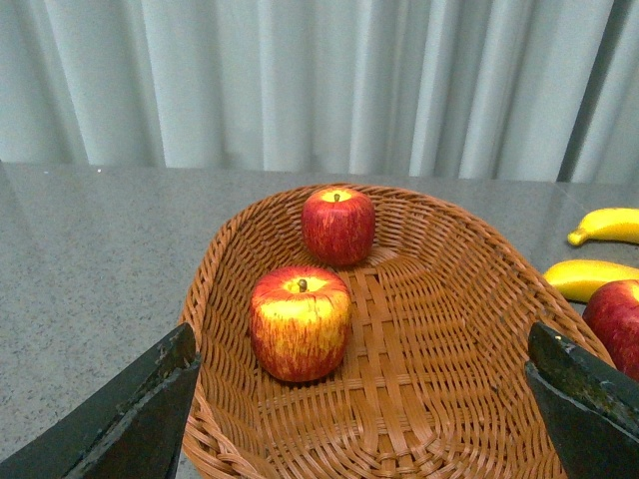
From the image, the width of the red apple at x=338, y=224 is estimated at 6.5 centimetres.
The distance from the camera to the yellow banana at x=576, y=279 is 35.2 centimetres.
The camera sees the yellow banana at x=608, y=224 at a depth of 45.4 centimetres.
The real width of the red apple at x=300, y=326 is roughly 6.2 centimetres.
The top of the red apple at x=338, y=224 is 8.2 centimetres above the work surface.
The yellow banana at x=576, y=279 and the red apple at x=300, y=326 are 26.8 centimetres apart.
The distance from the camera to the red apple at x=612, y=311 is 27.1 centimetres.
